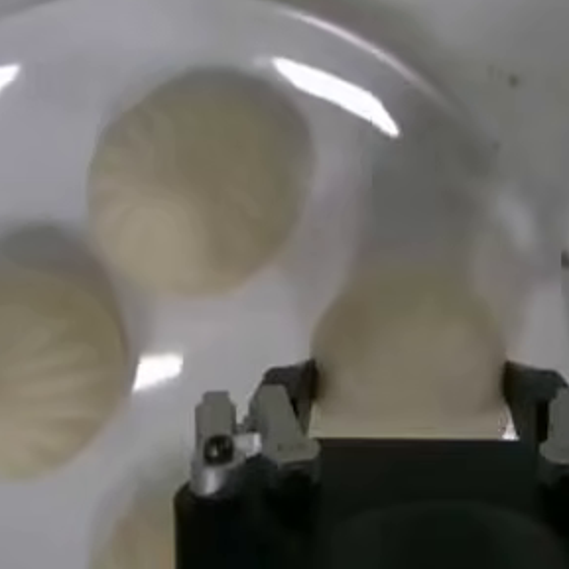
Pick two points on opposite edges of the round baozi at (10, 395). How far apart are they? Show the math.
Real size ≈ 8.3 cm
Opposite edges: (10, 272), (10, 477)
Size in pixels = 477 − 272 = 205 px
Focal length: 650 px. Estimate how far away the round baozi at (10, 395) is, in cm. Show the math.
Depth = focal length × real size ÷ size in pixels = 650 × 8.3 ÷ 205 = 26.3 cm
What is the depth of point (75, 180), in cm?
28.4
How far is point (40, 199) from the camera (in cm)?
28.2
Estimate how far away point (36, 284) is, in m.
0.27
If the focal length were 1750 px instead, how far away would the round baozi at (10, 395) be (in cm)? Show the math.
Depth = focal length × real size ÷ size in pixels = 1750 × 8.3 ÷ 205 = 70.9 cm
